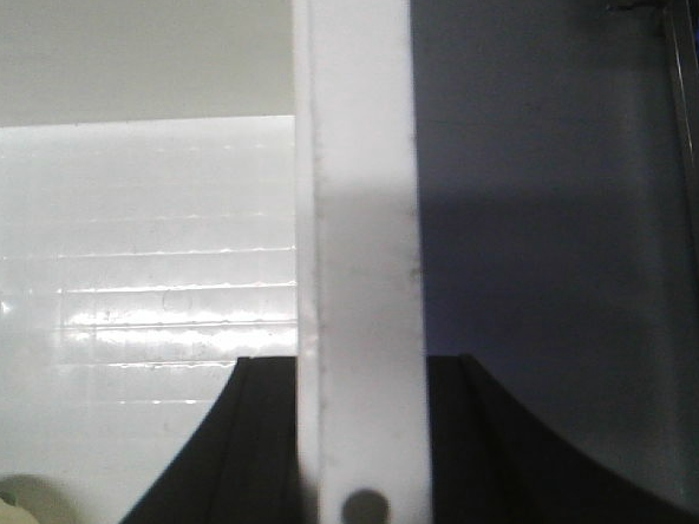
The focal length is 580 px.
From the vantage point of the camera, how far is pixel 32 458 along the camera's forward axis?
412 mm

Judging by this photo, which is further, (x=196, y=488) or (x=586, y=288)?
(x=586, y=288)

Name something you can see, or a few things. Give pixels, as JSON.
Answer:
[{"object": "grey metal rail", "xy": [694, 215]}]

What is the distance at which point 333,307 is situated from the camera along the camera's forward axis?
3.02 inches

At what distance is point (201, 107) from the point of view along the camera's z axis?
1.396ft

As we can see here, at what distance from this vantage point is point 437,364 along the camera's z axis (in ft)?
0.343

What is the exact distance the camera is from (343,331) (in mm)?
76

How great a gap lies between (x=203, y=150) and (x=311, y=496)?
43.2 centimetres

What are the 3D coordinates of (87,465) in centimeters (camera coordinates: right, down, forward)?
(-17.4, 13.6, 39.7)

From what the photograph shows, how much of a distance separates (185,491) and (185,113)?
0.423 m

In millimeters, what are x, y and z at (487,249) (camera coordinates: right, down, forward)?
(254, -23, 1078)

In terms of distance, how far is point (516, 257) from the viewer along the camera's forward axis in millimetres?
1091

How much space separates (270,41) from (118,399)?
0.288m

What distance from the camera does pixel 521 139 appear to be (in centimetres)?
111.5

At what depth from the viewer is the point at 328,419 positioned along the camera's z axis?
0.072 meters

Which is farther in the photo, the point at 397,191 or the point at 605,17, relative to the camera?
the point at 605,17

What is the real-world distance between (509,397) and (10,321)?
47.9cm
